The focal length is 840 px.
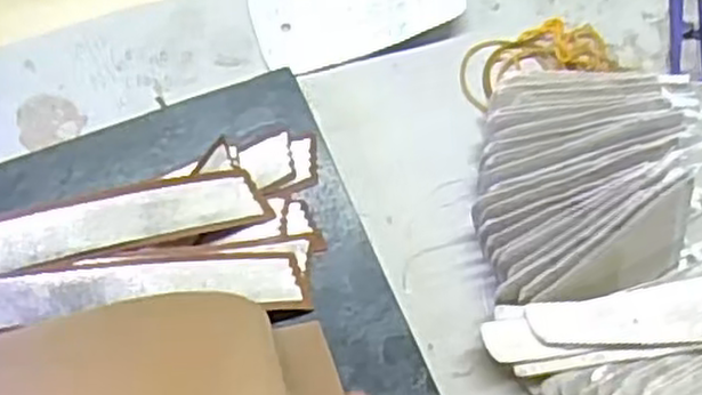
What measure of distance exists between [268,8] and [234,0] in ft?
0.059

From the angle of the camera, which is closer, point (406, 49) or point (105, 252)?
point (105, 252)

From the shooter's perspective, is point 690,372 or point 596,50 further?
point 596,50

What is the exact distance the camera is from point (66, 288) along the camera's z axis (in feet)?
1.009

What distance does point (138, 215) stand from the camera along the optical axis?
33.1 cm

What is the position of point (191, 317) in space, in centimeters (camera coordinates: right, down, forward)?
(-4.7, 3.6, 24.4)

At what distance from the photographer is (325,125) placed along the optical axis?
1.342 feet

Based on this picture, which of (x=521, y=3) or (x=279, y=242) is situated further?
(x=521, y=3)

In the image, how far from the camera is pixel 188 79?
16.17 inches

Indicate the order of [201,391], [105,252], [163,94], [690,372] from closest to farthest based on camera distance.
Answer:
1. [201,391]
2. [105,252]
3. [690,372]
4. [163,94]

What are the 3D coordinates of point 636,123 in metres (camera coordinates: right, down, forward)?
(0.124, -0.032, 0.367)

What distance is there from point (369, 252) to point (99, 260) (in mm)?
117

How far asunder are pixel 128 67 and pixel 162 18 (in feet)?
0.102

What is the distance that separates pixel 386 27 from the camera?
0.420m

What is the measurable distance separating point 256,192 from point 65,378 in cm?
15.6

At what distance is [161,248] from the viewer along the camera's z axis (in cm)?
33.4

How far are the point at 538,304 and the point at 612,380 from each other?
4.4 cm

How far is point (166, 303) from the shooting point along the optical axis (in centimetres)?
24.1

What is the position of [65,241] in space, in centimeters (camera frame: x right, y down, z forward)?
(-10.9, 1.7, 31.6)

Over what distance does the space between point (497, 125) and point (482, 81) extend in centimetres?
3.8

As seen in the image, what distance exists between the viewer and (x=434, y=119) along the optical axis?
0.414 meters

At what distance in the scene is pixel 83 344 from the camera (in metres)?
0.220

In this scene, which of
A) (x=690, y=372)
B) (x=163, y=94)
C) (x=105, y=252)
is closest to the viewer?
(x=105, y=252)
